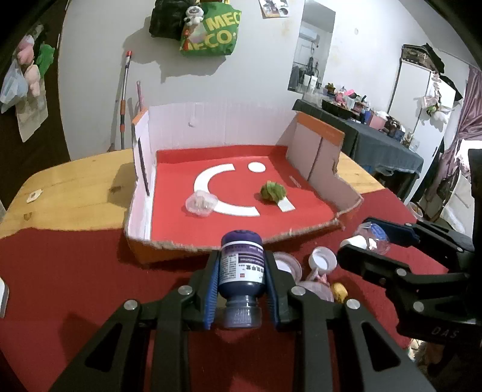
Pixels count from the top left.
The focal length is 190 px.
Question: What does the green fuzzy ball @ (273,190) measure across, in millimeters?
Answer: 37 millimeters

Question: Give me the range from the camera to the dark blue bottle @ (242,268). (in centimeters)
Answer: 9.5 centimeters

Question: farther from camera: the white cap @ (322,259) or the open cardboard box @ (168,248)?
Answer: the white cap

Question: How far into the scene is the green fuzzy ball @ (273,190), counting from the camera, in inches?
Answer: 9.8 inches

